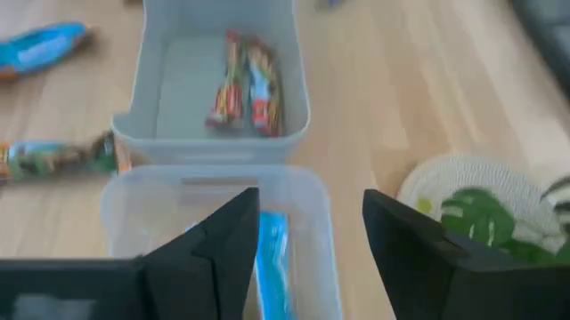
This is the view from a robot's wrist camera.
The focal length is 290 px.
1. farther from camera: the surface at (190, 17) or the surface at (273, 204)?
the surface at (190, 17)
2. farther from camera: the surface at (144, 50) or the surface at (311, 100)?
the surface at (311, 100)
3. Please report the distance between the lens and the surface at (261, 51).
30.4 centimetres
4. Quick one: depth of the surface at (44, 107)?
27.3 centimetres
5. What's the distance from my viewpoint to the surface at (333, 201)?
27.0 centimetres
